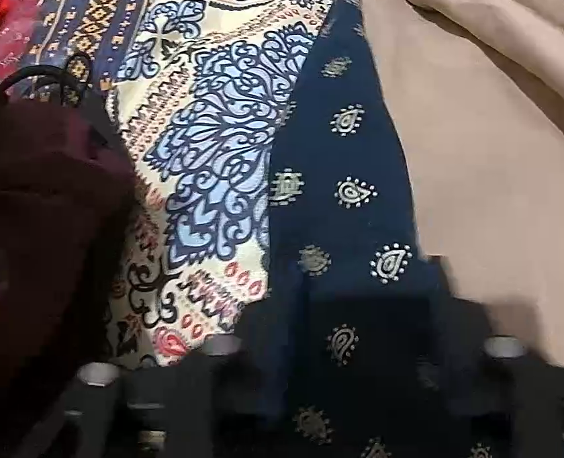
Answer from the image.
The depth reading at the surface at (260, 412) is 2.8 inches.
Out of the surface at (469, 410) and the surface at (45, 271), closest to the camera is the surface at (469, 410).
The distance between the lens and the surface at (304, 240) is 4.8 inches.
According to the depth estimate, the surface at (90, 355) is 5.0 inches from the camera.
